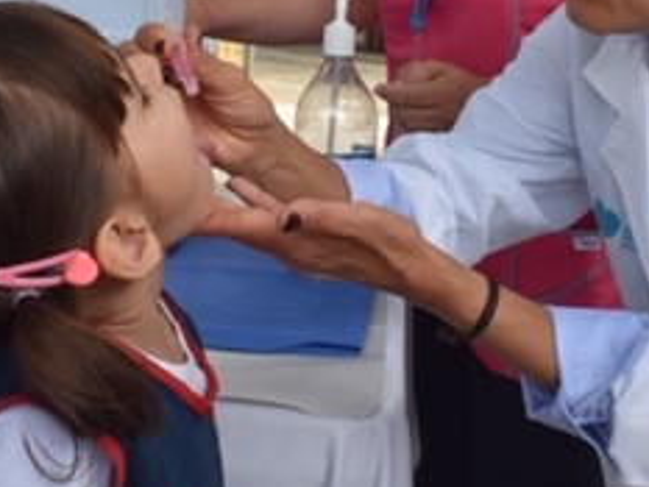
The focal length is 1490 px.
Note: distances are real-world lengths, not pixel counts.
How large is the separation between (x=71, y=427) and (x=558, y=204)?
796 mm

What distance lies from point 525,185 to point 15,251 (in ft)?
2.46

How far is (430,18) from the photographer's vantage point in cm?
178

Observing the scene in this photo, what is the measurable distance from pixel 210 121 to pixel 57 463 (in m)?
0.59

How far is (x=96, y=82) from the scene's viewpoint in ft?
3.37

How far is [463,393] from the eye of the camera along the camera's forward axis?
1820mm

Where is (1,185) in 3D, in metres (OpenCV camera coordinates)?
(-0.21, -0.04, 0.98)

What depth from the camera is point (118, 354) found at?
1021 mm

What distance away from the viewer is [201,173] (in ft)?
3.75

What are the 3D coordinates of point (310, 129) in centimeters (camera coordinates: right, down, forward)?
(-2, -20, 254)

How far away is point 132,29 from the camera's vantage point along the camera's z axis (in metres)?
2.07

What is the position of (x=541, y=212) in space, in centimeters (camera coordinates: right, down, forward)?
(24, -3, 163)

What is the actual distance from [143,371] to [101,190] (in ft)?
0.43

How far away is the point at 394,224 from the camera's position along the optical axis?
1169mm

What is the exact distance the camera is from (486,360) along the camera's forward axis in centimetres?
167

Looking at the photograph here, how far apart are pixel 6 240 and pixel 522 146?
0.75 m

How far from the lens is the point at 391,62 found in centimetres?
189

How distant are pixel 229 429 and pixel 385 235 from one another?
0.20 meters
